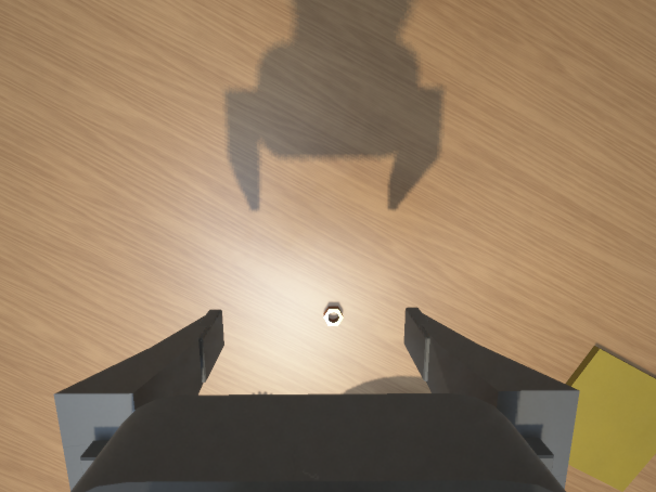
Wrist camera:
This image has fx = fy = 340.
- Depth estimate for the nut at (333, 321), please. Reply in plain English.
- Roughly 25.4 centimetres.
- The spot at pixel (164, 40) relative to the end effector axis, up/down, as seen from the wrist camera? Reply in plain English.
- 15.8 centimetres up.
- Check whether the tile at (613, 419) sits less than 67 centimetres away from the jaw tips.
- yes
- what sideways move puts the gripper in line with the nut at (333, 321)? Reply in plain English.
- Estimate: 1.6 centimetres to the right.
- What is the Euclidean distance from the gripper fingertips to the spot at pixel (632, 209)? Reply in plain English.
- 25.1 centimetres, roughly.
